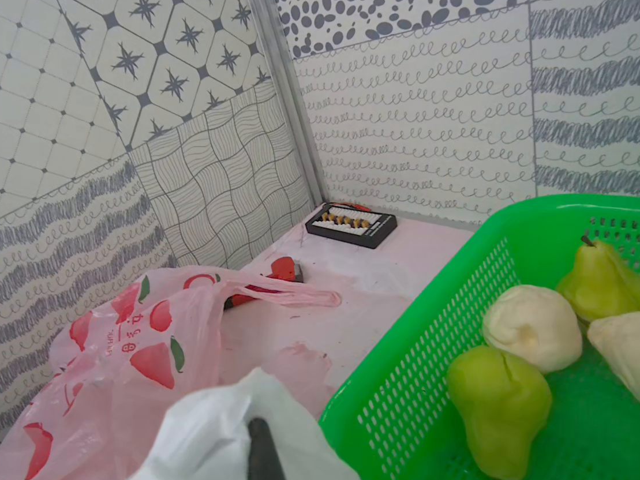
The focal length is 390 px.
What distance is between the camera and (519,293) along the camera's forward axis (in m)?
0.386

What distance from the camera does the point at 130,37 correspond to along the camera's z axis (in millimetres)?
521

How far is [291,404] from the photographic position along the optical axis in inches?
3.64

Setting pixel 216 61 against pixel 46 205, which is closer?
pixel 46 205

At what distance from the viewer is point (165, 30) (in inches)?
21.91

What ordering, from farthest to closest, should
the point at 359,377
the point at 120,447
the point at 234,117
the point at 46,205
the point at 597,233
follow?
1. the point at 234,117
2. the point at 46,205
3. the point at 597,233
4. the point at 120,447
5. the point at 359,377

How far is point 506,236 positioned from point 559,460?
0.185 m

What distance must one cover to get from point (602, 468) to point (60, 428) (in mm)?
456

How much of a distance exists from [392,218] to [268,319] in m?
0.252

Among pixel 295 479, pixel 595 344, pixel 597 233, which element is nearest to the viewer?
pixel 295 479

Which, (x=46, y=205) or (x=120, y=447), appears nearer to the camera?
(x=120, y=447)

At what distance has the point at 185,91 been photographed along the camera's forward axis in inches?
23.56

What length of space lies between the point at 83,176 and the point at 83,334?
0.701 ft

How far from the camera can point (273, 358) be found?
49.2cm

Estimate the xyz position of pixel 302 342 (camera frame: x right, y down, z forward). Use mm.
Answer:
(-28, 120, 505)

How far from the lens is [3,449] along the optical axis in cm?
37.8

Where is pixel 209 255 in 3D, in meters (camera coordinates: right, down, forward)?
(-0.208, 0.027, 0.691)

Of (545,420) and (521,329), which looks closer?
(545,420)

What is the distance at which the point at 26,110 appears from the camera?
0.440m

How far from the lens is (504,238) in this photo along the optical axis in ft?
1.436

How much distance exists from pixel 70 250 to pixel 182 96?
289 mm

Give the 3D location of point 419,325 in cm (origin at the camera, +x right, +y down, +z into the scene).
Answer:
(7.9, 6.6, 35.8)

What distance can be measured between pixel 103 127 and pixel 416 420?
520mm
